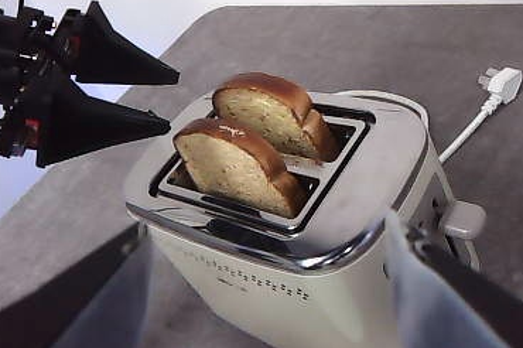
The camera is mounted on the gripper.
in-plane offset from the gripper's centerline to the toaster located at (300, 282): right by 18 millimetres, then down by 177 millimetres
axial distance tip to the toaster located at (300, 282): 228 millimetres
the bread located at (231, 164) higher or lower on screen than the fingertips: higher
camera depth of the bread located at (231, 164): 455 millimetres
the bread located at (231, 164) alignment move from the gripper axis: left by 29 millimetres, then down by 126 millimetres
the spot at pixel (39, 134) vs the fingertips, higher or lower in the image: higher
